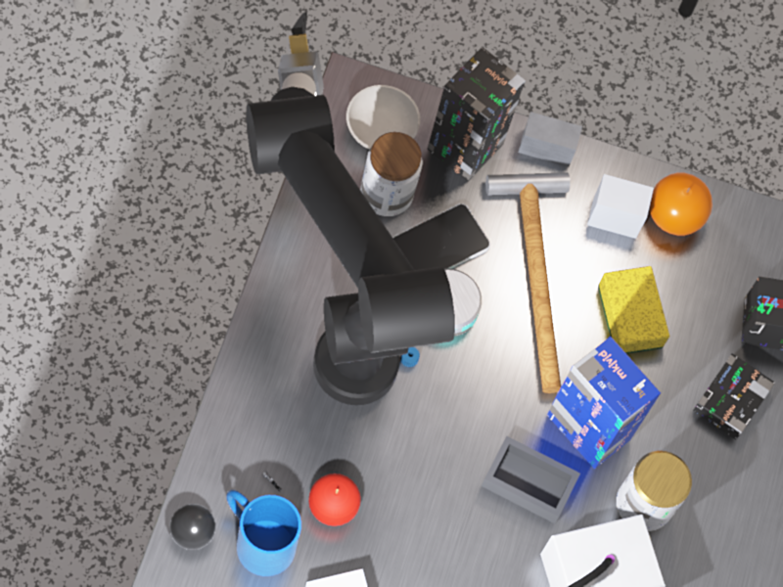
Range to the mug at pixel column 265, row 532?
274cm
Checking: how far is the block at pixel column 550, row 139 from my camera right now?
294cm
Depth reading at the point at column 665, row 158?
401cm
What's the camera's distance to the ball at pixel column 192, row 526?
268cm
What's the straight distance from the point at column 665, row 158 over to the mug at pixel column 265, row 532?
153cm
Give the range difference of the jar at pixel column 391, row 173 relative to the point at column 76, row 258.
-100cm
